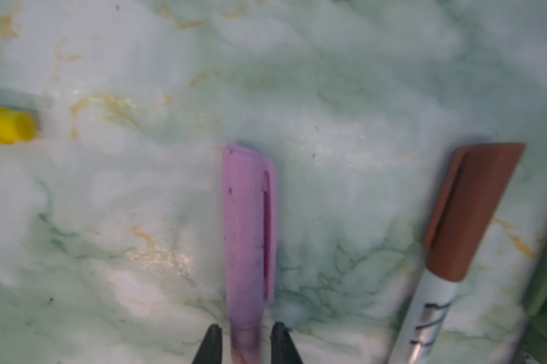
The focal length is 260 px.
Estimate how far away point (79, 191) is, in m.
0.091
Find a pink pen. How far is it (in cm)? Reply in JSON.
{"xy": [248, 225], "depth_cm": 8.0}
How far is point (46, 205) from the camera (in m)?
0.093
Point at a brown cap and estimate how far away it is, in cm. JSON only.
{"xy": [468, 212], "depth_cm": 7.8}
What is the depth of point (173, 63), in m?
0.079
